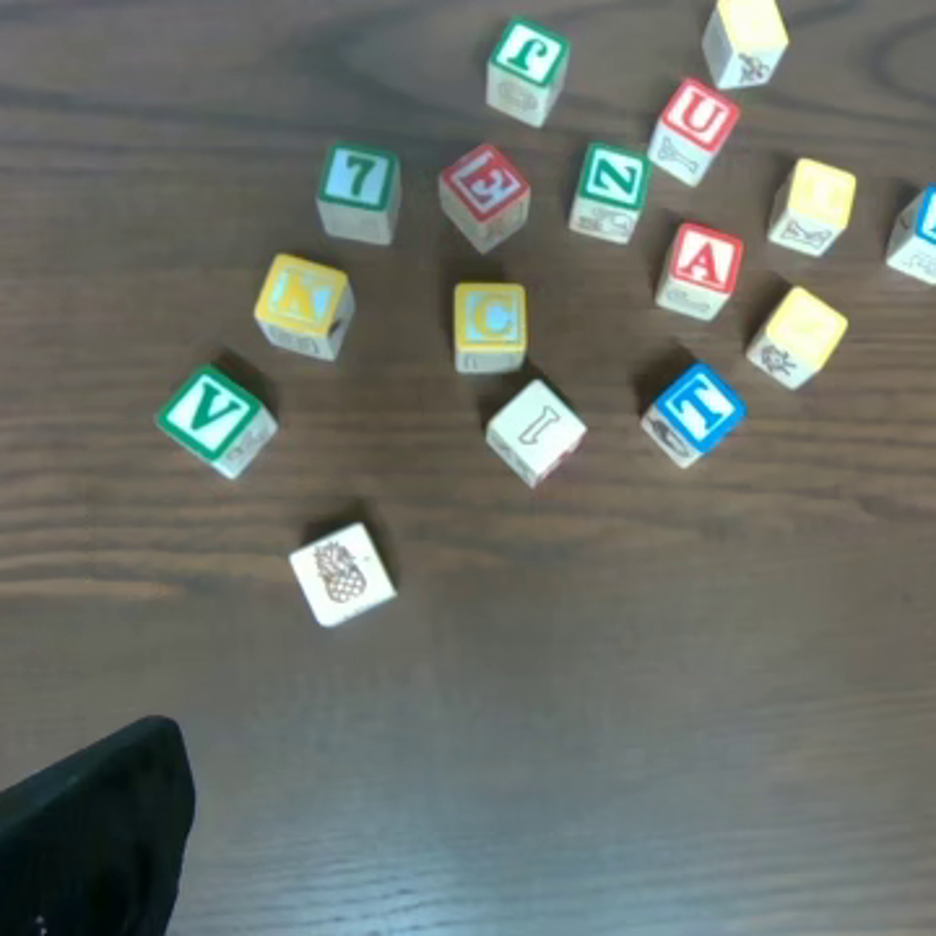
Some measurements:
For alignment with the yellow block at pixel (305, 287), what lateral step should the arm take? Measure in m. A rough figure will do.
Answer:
Left: 0.12 metres.
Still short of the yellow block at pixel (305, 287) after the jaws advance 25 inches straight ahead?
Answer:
No.
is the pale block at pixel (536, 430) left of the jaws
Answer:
Yes.
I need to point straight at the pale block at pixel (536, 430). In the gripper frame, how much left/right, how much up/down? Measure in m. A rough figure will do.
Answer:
Left: 0.02 metres, down: 0.07 metres.
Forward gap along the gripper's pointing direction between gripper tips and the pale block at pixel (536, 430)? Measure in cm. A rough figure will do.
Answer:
Roughly 25 centimetres.
